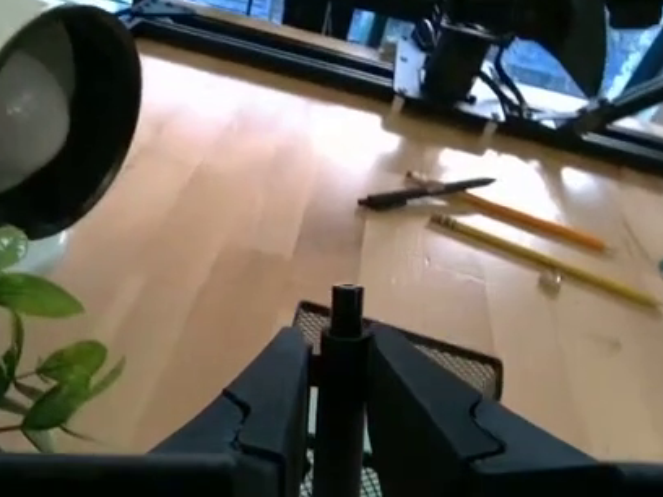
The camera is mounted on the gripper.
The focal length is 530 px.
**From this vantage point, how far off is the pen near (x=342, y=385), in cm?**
approx. 10 centimeters

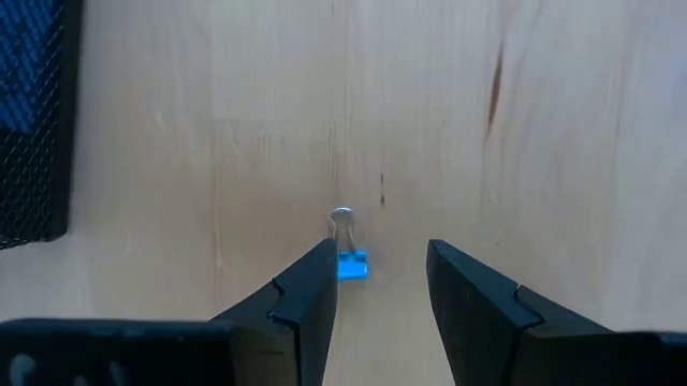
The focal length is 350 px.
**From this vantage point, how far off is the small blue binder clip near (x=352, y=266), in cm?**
approx. 12 centimeters

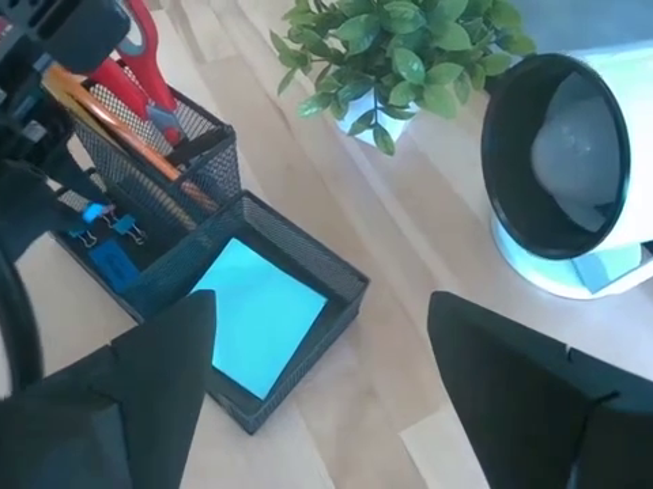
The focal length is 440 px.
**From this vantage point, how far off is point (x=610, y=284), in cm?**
approx. 30 centimeters

